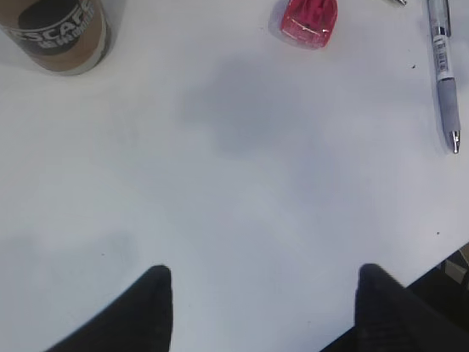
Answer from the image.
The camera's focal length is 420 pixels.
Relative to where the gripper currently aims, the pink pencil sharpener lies three centimetres to the right and eight centimetres up.
